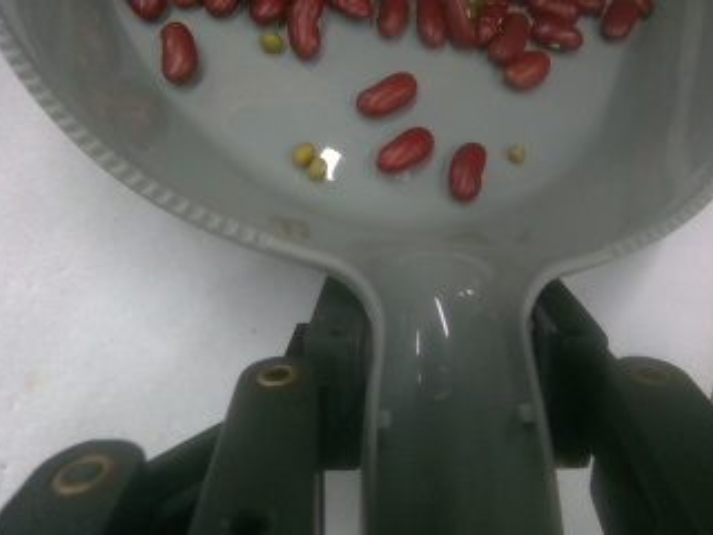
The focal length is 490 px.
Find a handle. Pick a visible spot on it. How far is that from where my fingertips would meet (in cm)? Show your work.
Where the fingertips would meet: at (431, 299), depth ~ 11.4 cm
Handle: at (460, 480), depth ~ 6.8 cm
Forward = object depth - fingertip depth = 6.8 - 11.4 = -4.6 cm
Right of the fingertips ~ 0.0 cm
Down from the fingertips ~ 2.3 cm
Straight-line distance = sqrt(forward**2 + right**2 + down**2) = sqrt((-4.6)**2 + 0.0**2 + 2.3**2) = 5.1 cm
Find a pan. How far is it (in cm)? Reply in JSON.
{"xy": [633, 128], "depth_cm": 12.1}
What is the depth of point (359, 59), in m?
0.117
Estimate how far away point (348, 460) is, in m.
0.071
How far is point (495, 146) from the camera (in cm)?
11.9
